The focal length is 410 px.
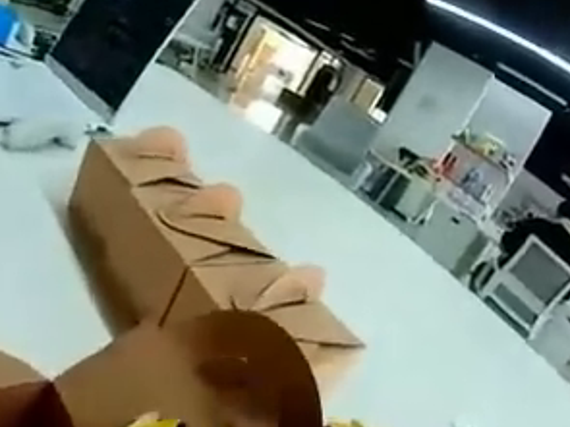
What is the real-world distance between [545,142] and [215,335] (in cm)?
600.7

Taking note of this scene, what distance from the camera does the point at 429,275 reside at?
2.814ft

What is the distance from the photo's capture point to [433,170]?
3.700 m

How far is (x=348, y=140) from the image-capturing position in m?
3.201

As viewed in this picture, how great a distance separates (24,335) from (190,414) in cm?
18.1

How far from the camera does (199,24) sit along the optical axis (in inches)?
195.92

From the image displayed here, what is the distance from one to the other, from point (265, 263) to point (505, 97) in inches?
168.35

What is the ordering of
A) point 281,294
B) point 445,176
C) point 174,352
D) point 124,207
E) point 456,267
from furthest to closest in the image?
point 445,176 > point 456,267 > point 124,207 > point 281,294 > point 174,352

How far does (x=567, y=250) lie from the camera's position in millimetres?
2136

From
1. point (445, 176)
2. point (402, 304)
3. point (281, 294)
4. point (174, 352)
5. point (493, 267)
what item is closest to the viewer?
point (174, 352)

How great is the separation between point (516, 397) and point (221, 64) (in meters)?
5.246

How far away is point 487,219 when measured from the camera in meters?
3.607

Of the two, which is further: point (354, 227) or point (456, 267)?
point (456, 267)

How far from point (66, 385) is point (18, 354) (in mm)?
121

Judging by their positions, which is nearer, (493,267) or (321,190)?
(321,190)

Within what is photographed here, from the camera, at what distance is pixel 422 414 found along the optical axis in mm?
378

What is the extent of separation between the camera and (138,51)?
1.924 ft

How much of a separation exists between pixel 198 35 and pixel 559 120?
16.472ft

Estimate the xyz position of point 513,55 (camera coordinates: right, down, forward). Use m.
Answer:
(2.730, -1.898, 4.038)

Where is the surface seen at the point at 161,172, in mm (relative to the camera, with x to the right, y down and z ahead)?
(-108, -36, 346)

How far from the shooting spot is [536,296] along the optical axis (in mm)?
2228

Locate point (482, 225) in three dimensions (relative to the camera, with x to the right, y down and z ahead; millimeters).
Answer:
(1642, 79, 3111)

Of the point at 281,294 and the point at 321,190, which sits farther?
the point at 321,190
